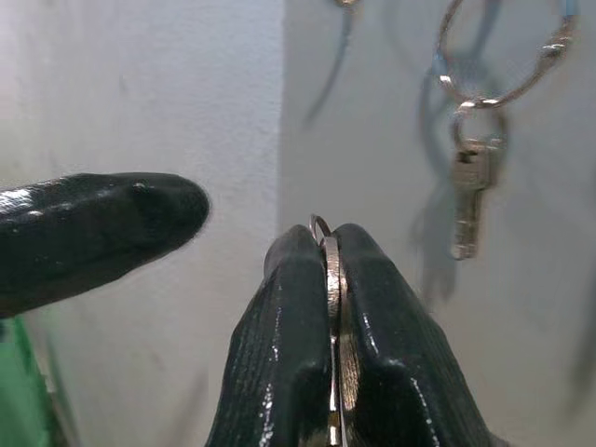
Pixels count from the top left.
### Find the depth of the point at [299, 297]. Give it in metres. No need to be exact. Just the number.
0.07

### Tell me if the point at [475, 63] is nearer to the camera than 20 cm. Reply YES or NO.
YES.

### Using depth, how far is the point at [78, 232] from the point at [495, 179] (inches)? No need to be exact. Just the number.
5

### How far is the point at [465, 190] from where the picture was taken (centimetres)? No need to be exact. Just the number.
13

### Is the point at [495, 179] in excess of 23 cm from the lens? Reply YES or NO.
NO.

